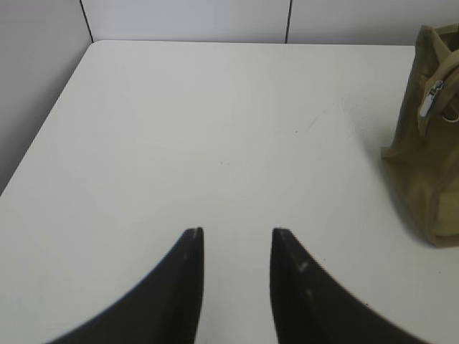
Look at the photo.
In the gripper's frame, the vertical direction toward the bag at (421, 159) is down.
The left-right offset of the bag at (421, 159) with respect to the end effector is 0.22 meters right.
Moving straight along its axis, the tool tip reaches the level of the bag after 0.29 meters.
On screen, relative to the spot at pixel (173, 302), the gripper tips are higher.
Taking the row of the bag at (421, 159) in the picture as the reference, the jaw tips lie below it.
